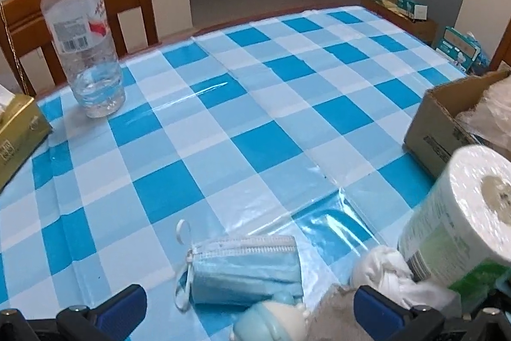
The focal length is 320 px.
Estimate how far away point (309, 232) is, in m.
0.271
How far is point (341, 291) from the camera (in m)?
0.216
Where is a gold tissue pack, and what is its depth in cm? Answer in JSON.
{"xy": [7, 132], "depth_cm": 27.8}
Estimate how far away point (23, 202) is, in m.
0.286
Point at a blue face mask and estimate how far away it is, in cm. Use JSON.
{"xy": [229, 271], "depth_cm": 21.5}
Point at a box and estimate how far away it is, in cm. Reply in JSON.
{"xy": [434, 143], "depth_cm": 27.9}
